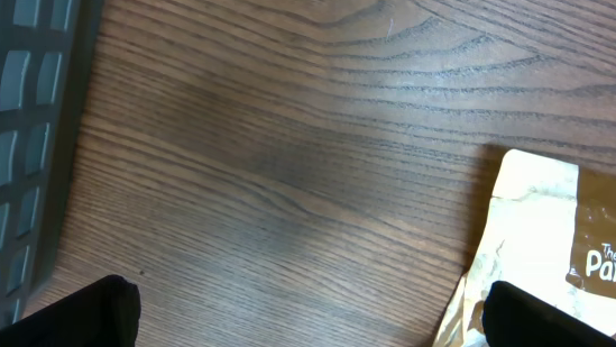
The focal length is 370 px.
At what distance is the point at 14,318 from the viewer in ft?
0.705

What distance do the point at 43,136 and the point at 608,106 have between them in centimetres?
31.6

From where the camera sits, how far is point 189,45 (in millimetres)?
218

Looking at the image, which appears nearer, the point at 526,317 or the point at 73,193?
the point at 526,317

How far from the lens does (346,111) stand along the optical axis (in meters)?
0.222

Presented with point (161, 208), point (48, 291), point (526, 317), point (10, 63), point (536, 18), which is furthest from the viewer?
point (48, 291)

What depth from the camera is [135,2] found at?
21.4 centimetres

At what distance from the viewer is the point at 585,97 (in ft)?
0.695

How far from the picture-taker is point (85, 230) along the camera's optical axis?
0.252 meters

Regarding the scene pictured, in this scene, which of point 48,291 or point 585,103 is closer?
point 585,103

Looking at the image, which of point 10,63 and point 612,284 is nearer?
point 10,63

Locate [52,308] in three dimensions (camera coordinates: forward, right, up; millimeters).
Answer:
(72, -51, -27)

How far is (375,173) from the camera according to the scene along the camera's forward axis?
23.0 centimetres

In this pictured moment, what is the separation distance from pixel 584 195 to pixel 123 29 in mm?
296

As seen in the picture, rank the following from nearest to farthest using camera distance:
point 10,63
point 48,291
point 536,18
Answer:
point 10,63 < point 536,18 < point 48,291

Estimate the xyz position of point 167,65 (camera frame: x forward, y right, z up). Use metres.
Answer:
(0.221, -0.086, 0.066)

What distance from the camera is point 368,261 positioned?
0.244m

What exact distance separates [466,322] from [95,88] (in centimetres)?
28.0

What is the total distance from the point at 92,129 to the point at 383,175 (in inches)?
7.45

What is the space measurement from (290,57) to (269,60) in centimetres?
1.2

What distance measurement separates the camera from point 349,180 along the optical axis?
23.2cm

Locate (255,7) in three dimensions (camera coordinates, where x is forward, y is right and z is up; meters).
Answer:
(0.211, -0.031, 0.097)

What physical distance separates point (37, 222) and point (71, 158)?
47 millimetres
